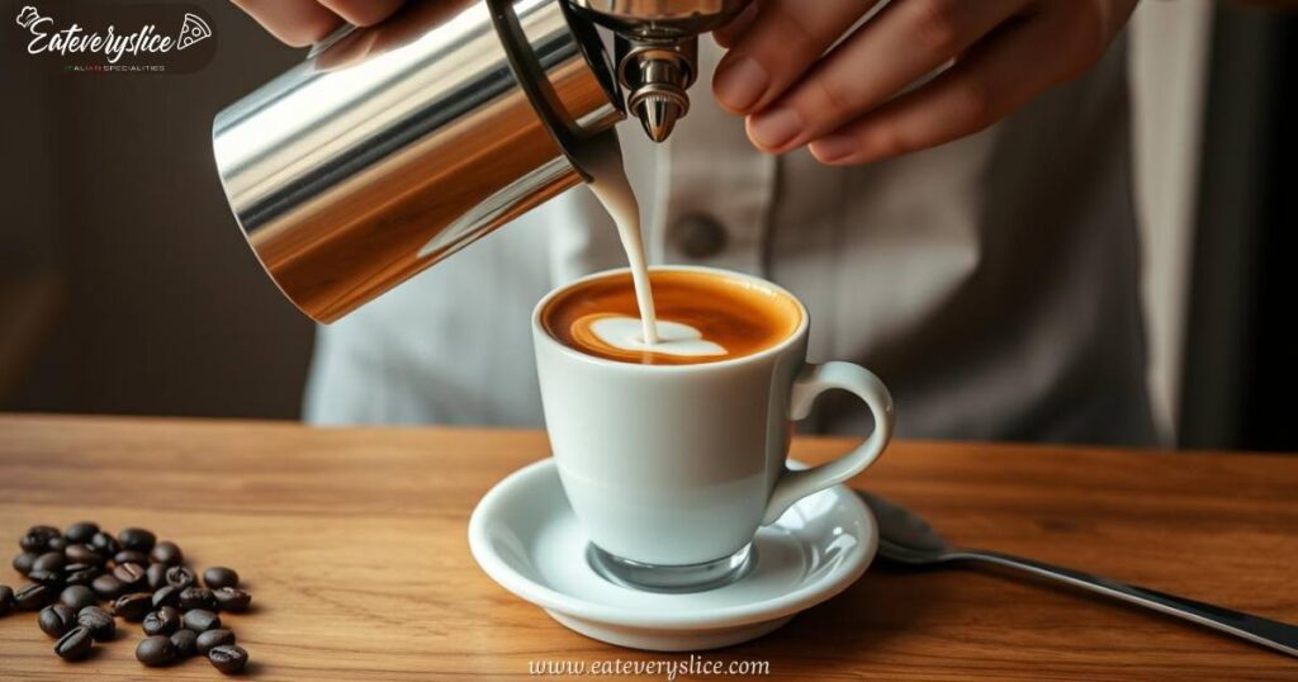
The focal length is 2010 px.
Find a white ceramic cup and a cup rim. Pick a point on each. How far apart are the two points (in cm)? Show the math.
White ceramic cup: at (691, 449), depth ≈ 55.1 cm
Cup rim: at (669, 369), depth ≈ 53.9 cm
Offset across the image ≈ 2.3 cm
Depth offset = 55.1 - 53.9 = 1.2 cm
Straight-line distance = √(offset across the image² + depth offset²) = √(2.3² + 1.2²) = 2.6 cm
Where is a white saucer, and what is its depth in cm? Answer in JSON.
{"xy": [667, 623], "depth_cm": 53.5}
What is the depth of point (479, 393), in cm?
77.0
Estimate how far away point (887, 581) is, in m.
0.591
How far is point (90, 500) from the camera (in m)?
0.636
